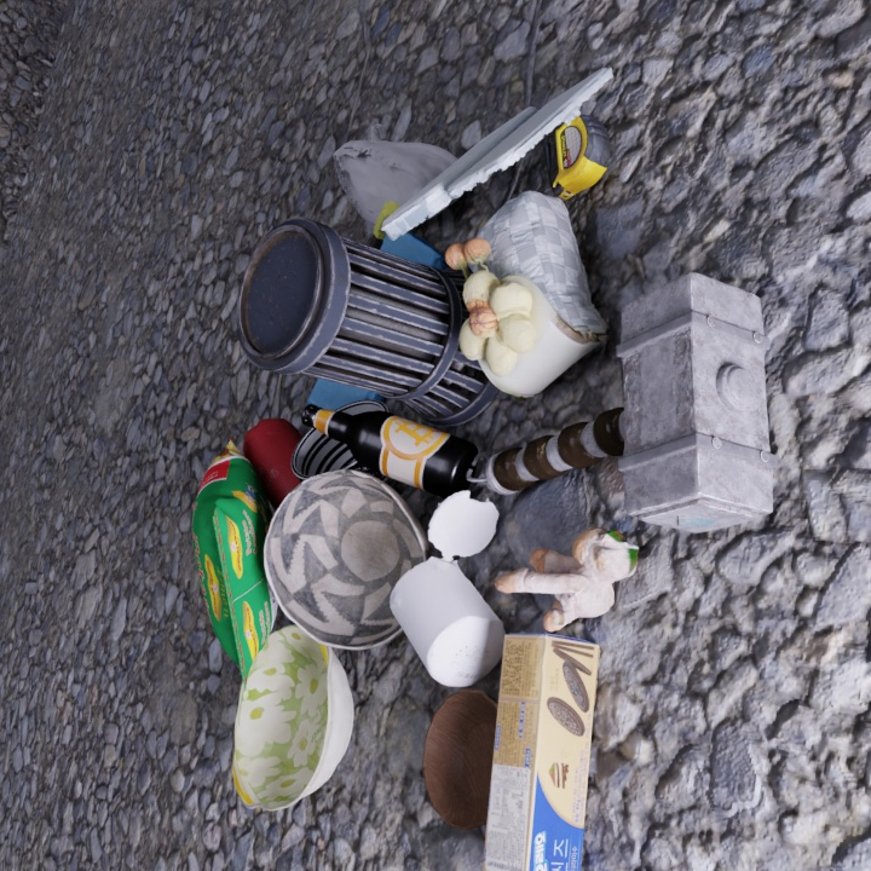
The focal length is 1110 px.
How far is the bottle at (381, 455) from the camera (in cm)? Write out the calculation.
Edge pixels: (303, 413), (470, 473)
True size ≈ 17.4 cm
Apparent size = √((470 - 303)² + (473 - 413)²) = 177 px
Depth = focal length × true size / apparent size = 1110 × 17.4 / 177 = 109.1 cm
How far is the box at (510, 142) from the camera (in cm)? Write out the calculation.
Edge pixels: (384, 232), (613, 70)
True size ≈ 26.3 cm
Apparent size = √((613 - 384)² + (232 - 70)²) = 281 px
Depth = focal length × true size / apparent size = 1110 × 26.3 / 281 = 103.9 cm
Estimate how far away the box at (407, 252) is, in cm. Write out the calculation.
Edge pixels: (419, 238), (337, 408)
True size ≈ 21.1 cm
Apparent size = √((419 - 337)² + (408 - 238)²) = 189 px
Depth = focal length × true size / apparent size = 1110 × 21.1 / 189 = 123.9 cm
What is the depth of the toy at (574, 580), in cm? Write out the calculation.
Edge pixels: (501, 592), (632, 543)
True size ≈ 11.1 cm
Apparent size = √((632 - 501)² + (592 - 543)²) = 140 px
Depth = focal length × true size / apparent size = 1110 × 11.1 / 140 = 88.0 cm
